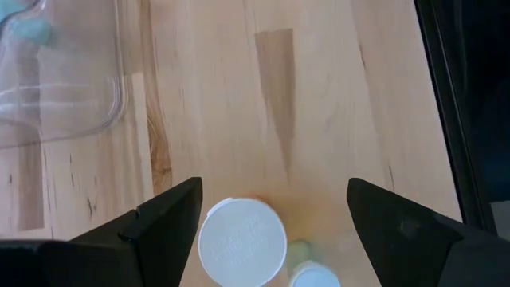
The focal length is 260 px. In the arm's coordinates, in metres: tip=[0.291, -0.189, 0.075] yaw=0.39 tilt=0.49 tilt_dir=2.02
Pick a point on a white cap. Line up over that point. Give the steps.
White cap: pixel (312, 275)
Going straight down, the gripper lands at: (272, 186)
Error right in the image ≈ 0.025 m
Error up in the image ≈ -0.059 m
Image right, in the arm's axes = (cos(yaw), sin(yaw)) = (cos(0.39), sin(0.39)) = (0.925, 0.380)
Image up, in the arm's axes = (-sin(yaw), cos(yaw)) = (-0.380, 0.925)
Move = error right × image right + error up × image up = 0.025 × (0.925, 0.380) + (-0.059) × (-0.380, 0.925) = (0.046, -0.045) m
New position = tip + move = (0.291, -0.189) + (0.046, -0.045) = (0.337, -0.234) m
Distance to move = √(0.046² + (-0.045)²) = 0.064 m
Already lined up (within 0.02 m)? 0.064 ≥ 0.02, so no
